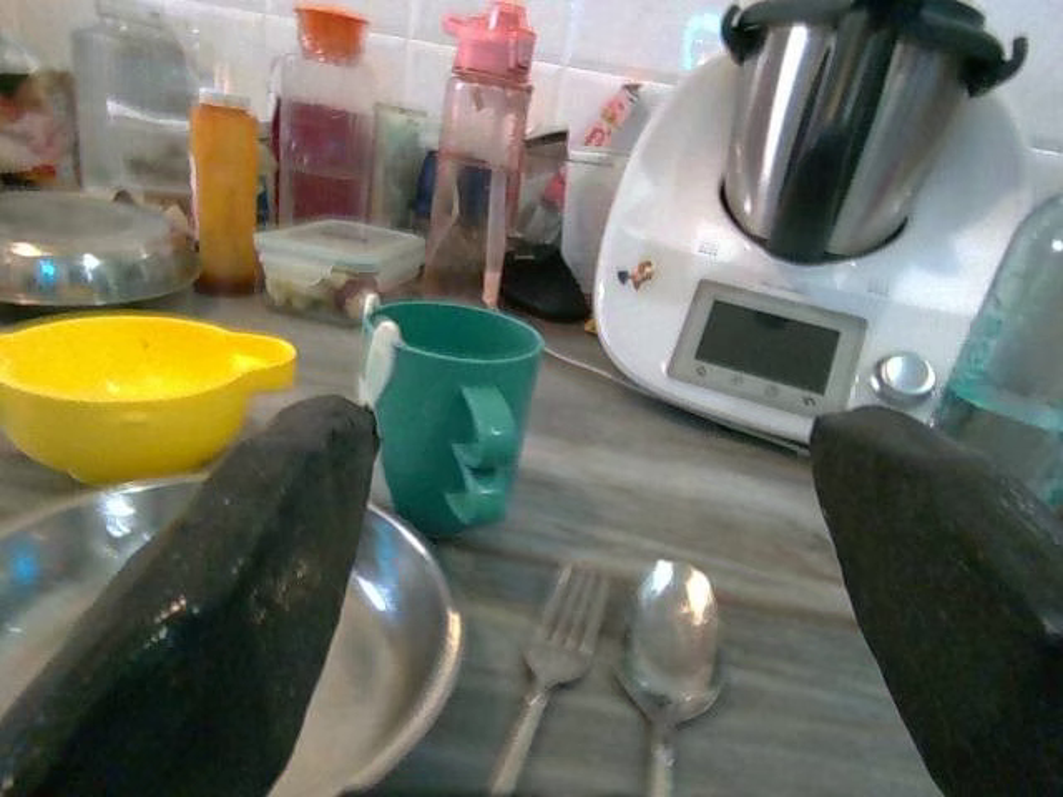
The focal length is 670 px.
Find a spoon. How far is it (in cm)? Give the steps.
Pixel: (670, 668)
Opposite edges: (663, 560), (674, 757)
Apparent span = sqrt((674 - 663)**2 + (757 - 560)**2) = 197 px
Physical span ~ 7.1 cm
Distance = focal length * physical span / apparent span = 670 * 7.1 / 197 = 24.1 cm
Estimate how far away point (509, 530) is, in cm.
33.1
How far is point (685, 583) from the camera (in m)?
0.26
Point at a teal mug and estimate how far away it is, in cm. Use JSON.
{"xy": [449, 369], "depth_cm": 26.7}
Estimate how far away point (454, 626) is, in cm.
22.4
